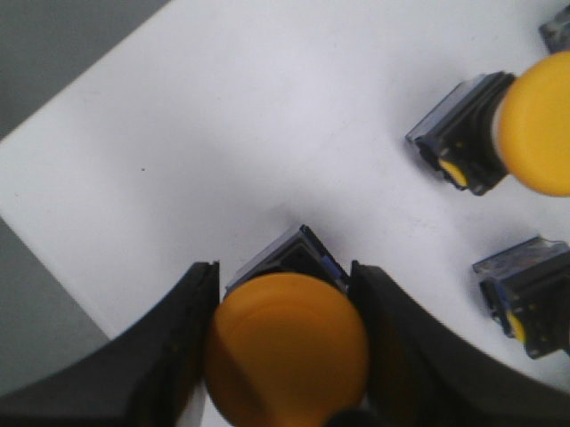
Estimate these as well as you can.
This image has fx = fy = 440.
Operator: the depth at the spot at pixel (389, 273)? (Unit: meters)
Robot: 0.197 m.
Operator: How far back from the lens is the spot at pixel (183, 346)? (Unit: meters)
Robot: 0.084 m.
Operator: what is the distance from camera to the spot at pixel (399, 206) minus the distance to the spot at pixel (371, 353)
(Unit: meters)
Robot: 0.089 m.
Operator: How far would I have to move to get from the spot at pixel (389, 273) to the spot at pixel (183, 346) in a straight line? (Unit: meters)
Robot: 0.131 m.
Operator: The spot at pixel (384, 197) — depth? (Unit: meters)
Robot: 0.193 m.
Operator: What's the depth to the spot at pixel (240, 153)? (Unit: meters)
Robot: 0.188 m.
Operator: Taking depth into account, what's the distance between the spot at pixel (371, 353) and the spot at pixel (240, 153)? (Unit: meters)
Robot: 0.108 m.
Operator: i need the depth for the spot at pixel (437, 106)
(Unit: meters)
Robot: 0.188 m.
